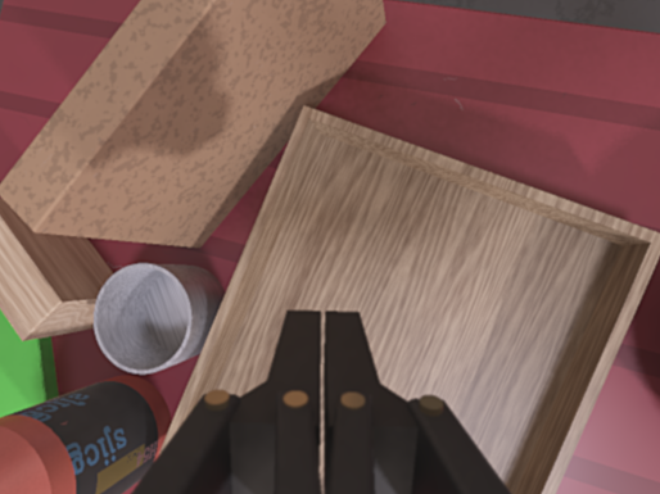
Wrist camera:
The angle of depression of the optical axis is 79 degrees.
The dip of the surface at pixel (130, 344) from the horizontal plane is 89 degrees.
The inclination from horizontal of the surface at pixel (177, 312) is 0 degrees.
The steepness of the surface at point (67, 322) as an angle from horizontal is 90 degrees.
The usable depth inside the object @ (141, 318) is 1.6 inches.
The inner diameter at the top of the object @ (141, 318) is 2.0 inches.
